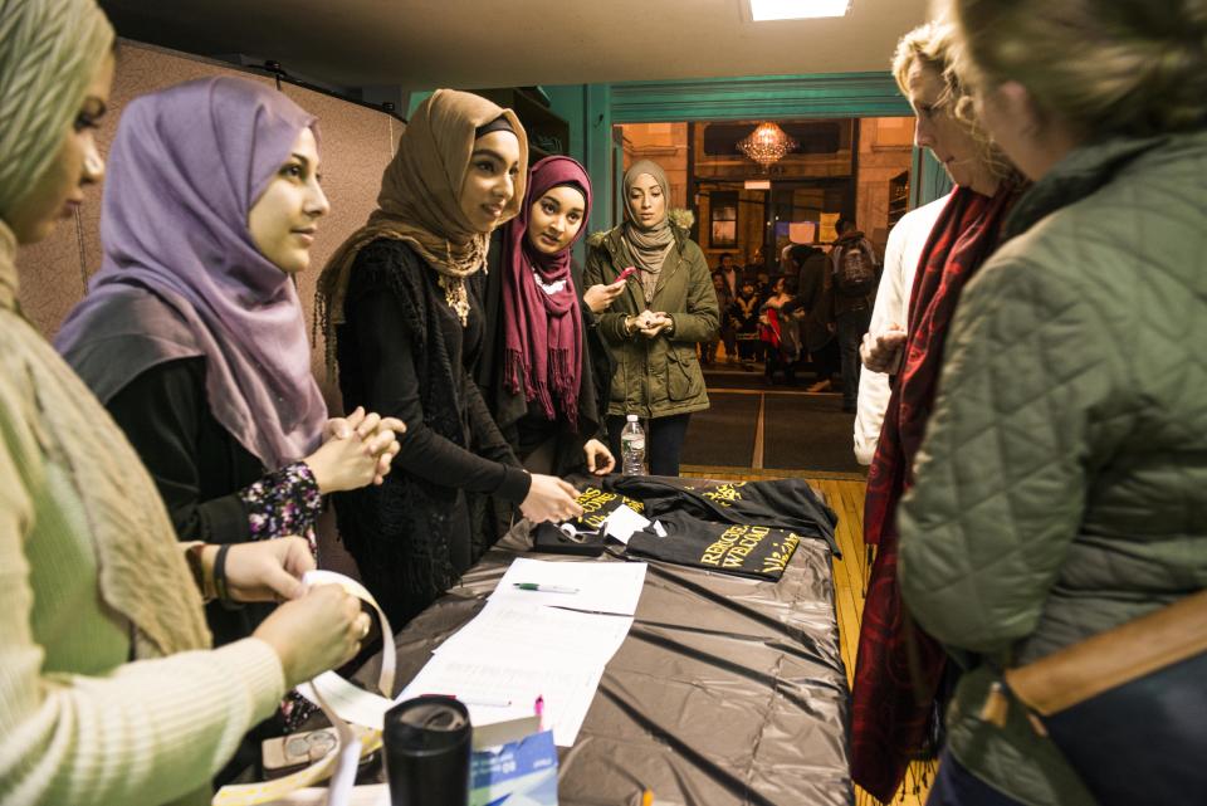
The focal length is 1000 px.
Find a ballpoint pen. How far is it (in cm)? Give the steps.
Pixel: (477, 701)
Opposite edges: (423, 694), (511, 704)
Span in pixels = sqrt((511 - 423)^2 + (704 - 694)^2) = 89 px
Actual span ≈ 12.6 cm
Distance from the camera = focal length * actual span / span in pixels = 1000 * 12.6 / 89 = 141.6 cm
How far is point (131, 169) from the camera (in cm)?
149.4
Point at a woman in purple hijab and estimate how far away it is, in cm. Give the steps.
Pixel: (216, 320)
Opposite edges: (186, 83), (252, 626)
Span in pixels = sqrt((252 - 186)^2 + (626 - 83)^2) = 547 px
Actual span ≈ 82.2 cm
Distance from the camera = focal length * actual span / span in pixels = 1000 * 82.2 / 547 = 150.3 cm
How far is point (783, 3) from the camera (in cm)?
280.1
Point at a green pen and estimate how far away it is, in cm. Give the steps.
Pixel: (545, 587)
Opposite edges: (512, 585), (577, 591)
Span in pixels = sqrt((577 - 512)^2 + (591 - 585)^2) = 65 px
Actual span ≈ 11.9 cm
Distance from the camera = focal length * actual span / span in pixels = 1000 * 11.9 / 65 = 183.1 cm
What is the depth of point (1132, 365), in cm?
99.0
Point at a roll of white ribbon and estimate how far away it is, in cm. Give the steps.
Pixel: (341, 714)
Opposite edges: (283, 797), (379, 606)
Span in pixels = sqrt((379 - 283)^2 + (797 - 606)^2) = 214 px
Actual span ≈ 25.6 cm
Distance from the camera = focal length * actual span / span in pixels = 1000 * 25.6 / 214 = 119.6 cm
